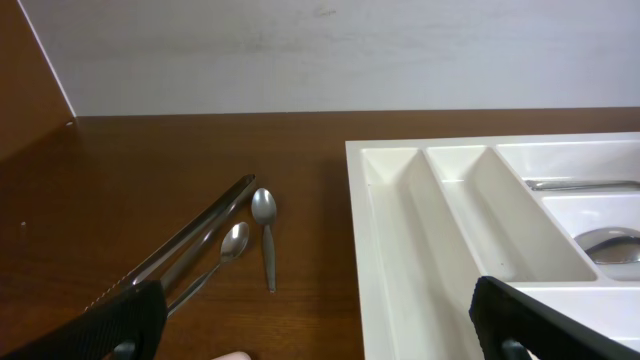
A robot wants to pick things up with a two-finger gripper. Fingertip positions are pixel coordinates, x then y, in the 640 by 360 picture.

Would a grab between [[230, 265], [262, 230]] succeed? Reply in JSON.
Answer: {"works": false, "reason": "slips"}

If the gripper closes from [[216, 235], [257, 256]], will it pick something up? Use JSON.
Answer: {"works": true}

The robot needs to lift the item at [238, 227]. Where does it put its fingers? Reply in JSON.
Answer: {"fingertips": [[220, 260], [254, 227]]}

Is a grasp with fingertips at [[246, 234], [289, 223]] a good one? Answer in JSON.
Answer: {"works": false, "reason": "misses"}

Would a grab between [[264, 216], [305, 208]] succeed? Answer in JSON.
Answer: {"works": false, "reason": "finger_hits_object"}

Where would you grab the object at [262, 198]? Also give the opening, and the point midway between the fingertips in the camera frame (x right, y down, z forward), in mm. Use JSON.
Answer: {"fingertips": [[244, 217], [284, 208]], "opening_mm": 47, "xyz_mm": [-65, 37, 372]}

